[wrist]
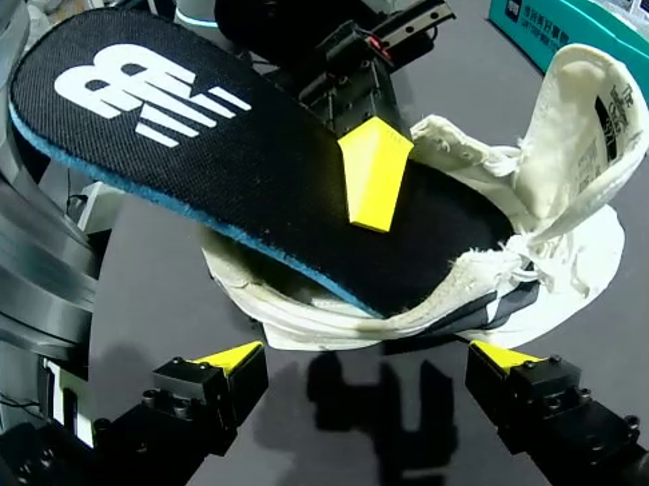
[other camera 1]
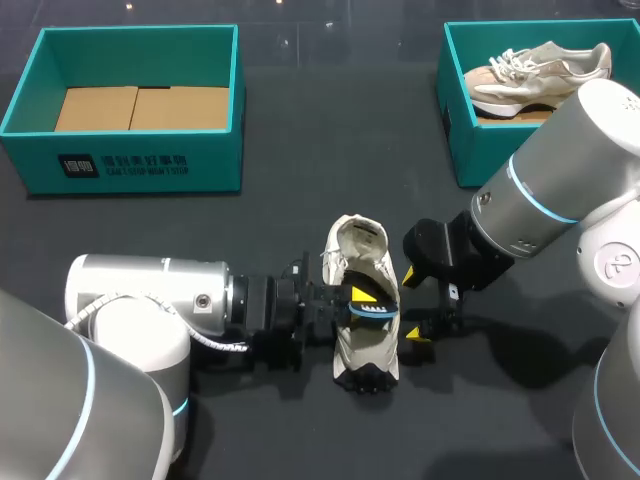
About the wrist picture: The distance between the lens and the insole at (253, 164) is 8.2 cm.
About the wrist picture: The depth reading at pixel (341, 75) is 12.6 cm.
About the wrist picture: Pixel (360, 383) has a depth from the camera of 17.2 cm.
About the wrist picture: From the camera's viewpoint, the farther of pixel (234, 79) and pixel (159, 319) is pixel (159, 319).
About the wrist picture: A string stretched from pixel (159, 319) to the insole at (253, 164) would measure 21.3 cm.
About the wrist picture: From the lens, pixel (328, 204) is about 9.8 cm away.
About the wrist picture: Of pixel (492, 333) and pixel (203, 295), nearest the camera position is pixel (492, 333).
